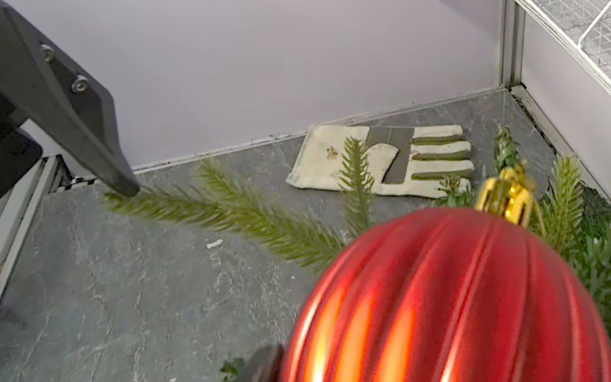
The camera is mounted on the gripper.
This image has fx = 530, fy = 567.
**Question:** i need the depth for the surface at (425, 281)
1. 4.7 centimeters 2. 7.8 centimeters
**Answer:** 2

**Question:** Give an estimate of the distance between the surface at (526, 294) and the surface at (84, 124).
1. 18.4 centimeters 2. 9.9 centimeters
**Answer:** 1

**Question:** Depth of the surface at (381, 43) from the viewer?
1. 643.1 centimeters 2. 161.6 centimeters 3. 322.4 centimeters 4. 81.0 centimeters
**Answer:** 4

**Question:** how far between the surface at (102, 277) and the surface at (452, 110)
1. 101.0 centimeters 2. 13.8 centimeters 3. 52.0 centimeters 4. 26.8 centimeters
**Answer:** 3

**Question:** Measured from the camera, is the surface at (402, 45) farther than the surface at (526, 294)?
1. Yes 2. No
**Answer:** 1

**Question:** How far from the camera would you say the surface at (84, 124) is?
1. 10.4 centimeters 2. 21.9 centimeters 3. 31.7 centimeters 4. 15.1 centimeters
**Answer:** 2

**Question:** Can you estimate how far the surface at (425, 281) is from the surface at (381, 43)?
1. 40.7 centimeters 2. 147.1 centimeters 3. 279.8 centimeters 4. 77.3 centimeters
**Answer:** 4

